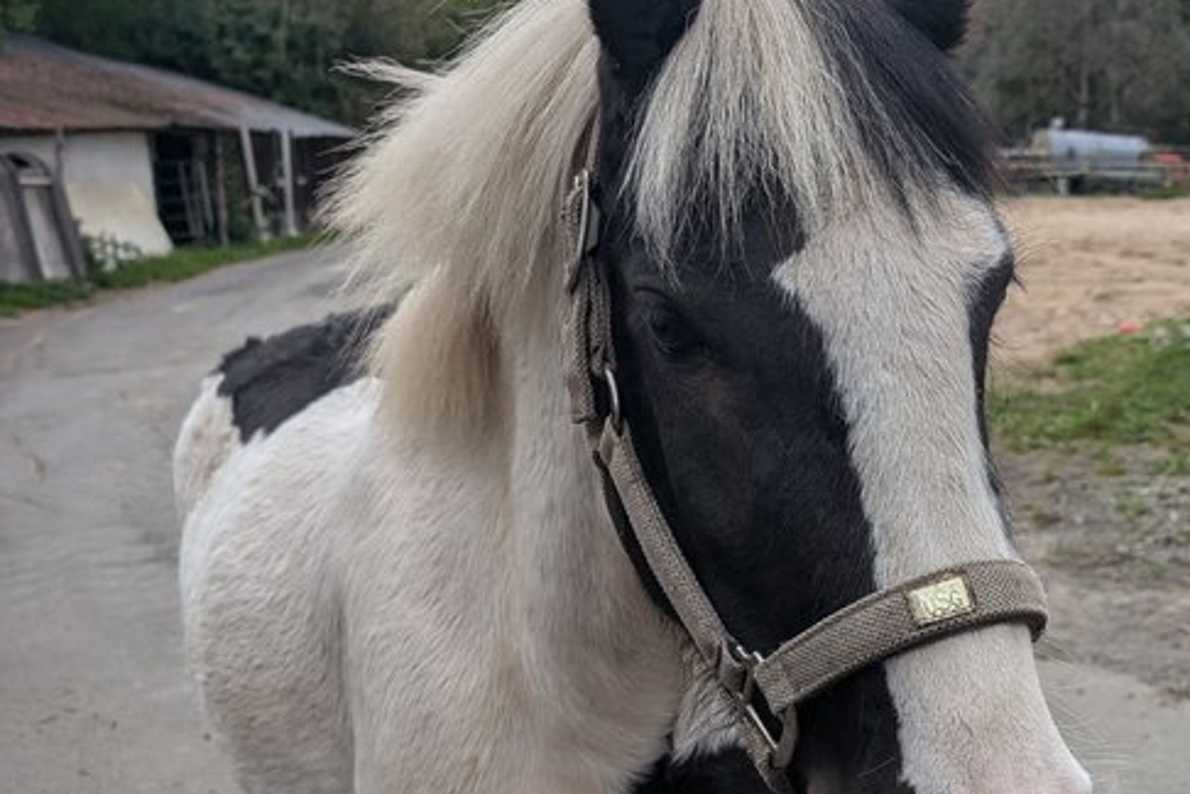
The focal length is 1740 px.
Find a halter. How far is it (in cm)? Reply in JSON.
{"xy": [679, 584], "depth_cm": 117.7}
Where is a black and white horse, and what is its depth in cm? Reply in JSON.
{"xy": [571, 657], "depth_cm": 135.8}
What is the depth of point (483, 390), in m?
1.463
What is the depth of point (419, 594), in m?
1.488
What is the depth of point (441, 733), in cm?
143.2
